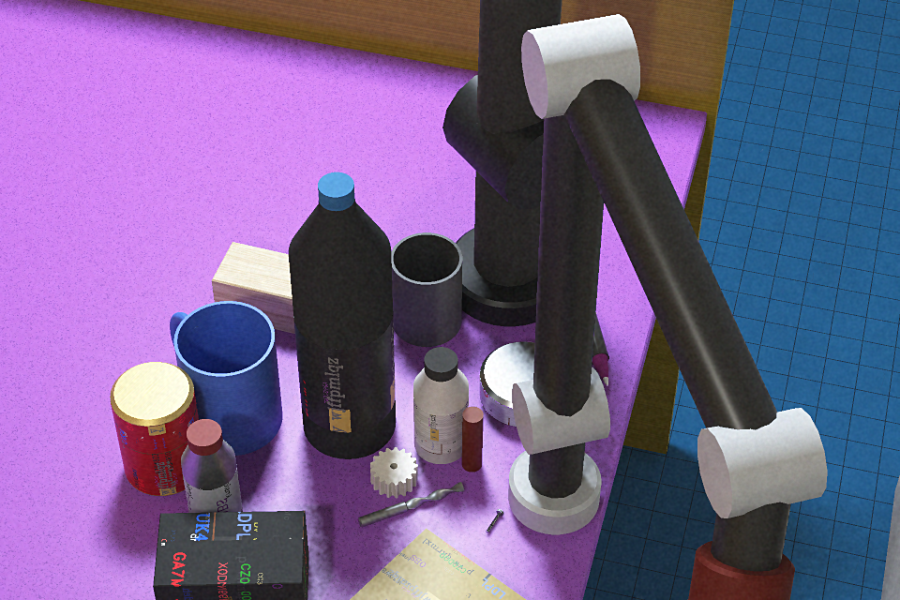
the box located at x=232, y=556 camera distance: 1.55 m.
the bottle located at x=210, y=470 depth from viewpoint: 1.58 m.
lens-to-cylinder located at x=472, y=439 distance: 1.66 m.
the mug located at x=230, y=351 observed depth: 1.73 m.
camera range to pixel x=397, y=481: 1.67 m.
